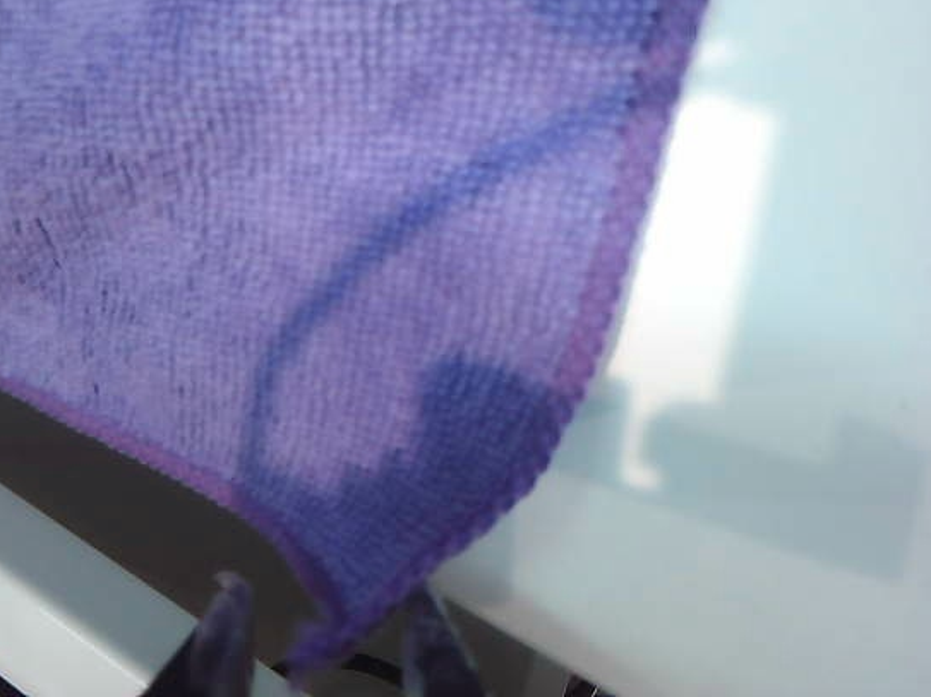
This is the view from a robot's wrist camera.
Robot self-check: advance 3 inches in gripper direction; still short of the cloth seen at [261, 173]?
no
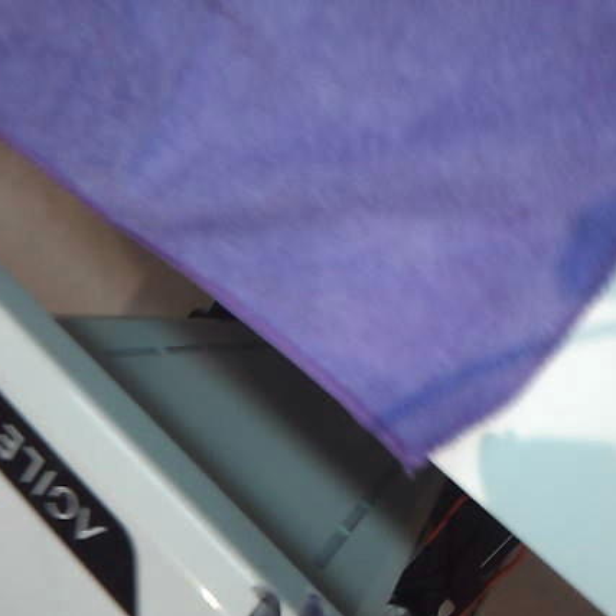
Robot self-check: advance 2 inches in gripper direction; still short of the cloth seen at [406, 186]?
yes
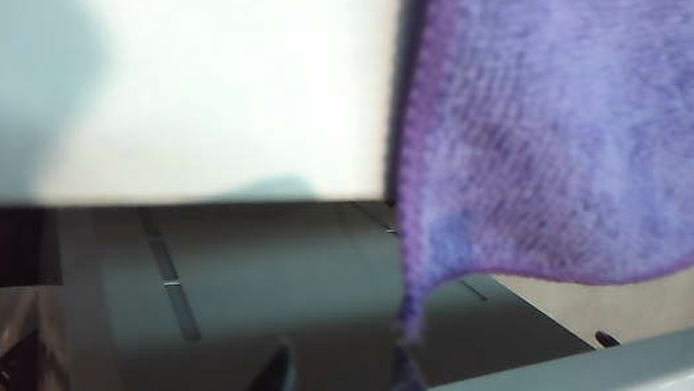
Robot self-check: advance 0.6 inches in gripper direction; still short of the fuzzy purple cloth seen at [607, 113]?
yes
